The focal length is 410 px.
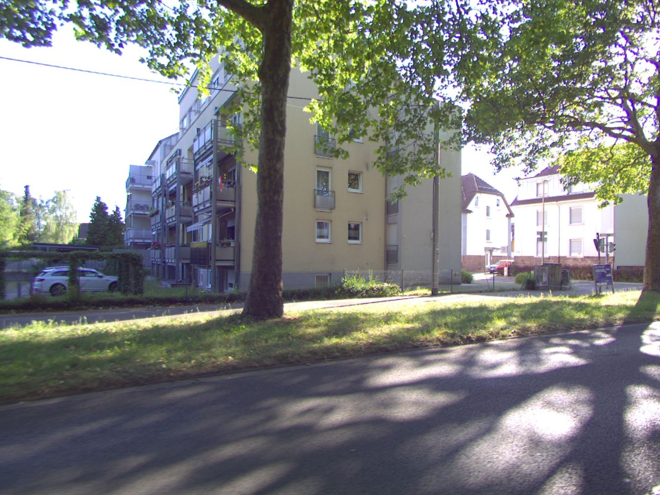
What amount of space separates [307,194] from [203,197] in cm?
517

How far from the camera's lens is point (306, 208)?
21295 millimetres

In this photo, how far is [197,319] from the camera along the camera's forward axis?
7.94 m

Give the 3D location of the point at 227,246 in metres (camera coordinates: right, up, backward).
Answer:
(-4.90, 0.05, -19.38)

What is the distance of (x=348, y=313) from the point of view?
29.6 ft

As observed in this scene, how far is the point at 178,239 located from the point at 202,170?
8.60 meters

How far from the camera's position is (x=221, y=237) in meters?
22.8

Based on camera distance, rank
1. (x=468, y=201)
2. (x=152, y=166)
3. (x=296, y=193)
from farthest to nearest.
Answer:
(x=468, y=201) > (x=152, y=166) > (x=296, y=193)

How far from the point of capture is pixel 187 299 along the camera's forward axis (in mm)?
13444

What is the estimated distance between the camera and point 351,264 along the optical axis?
22750mm

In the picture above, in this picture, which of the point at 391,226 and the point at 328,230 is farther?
the point at 391,226

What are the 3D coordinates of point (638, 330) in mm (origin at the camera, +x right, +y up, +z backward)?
(6485, -1672, -8746)

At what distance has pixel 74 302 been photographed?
11.7m

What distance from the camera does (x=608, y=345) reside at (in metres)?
7.16

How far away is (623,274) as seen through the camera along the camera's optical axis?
3360cm

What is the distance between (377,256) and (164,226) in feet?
52.5

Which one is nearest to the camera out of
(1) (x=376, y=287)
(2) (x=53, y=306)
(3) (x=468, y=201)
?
(2) (x=53, y=306)

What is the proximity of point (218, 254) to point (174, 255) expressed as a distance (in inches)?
342

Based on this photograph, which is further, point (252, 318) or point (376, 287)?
point (376, 287)

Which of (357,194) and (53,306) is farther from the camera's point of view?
(357,194)

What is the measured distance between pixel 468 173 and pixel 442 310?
49649 millimetres

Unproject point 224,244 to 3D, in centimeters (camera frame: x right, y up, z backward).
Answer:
(-502, 12, -1933)

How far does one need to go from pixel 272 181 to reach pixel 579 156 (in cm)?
1909
